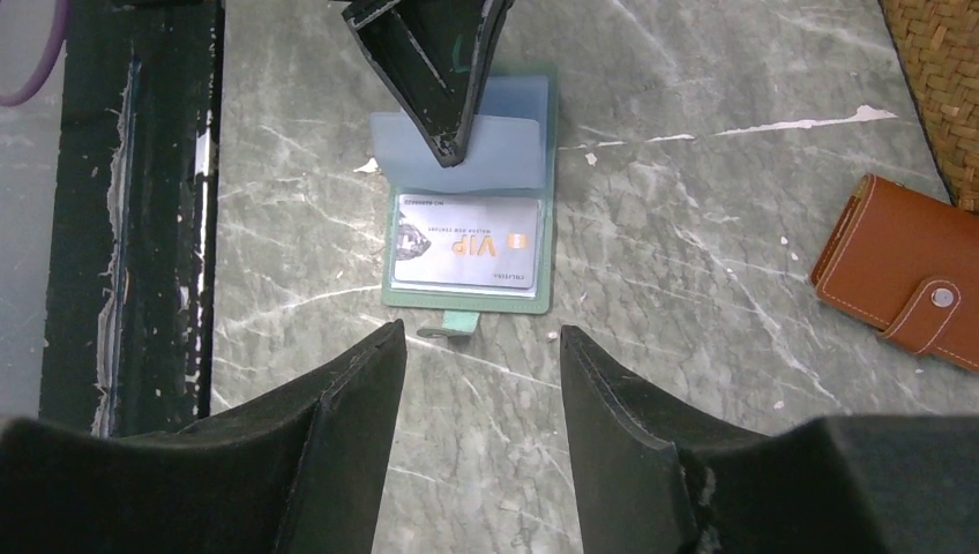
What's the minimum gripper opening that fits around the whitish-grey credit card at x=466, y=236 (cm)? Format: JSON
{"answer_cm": 5}
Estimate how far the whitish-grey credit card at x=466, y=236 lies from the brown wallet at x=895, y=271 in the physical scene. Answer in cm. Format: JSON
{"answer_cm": 24}
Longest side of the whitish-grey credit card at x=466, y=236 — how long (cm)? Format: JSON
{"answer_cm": 9}
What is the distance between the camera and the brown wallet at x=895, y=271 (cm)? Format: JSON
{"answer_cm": 26}
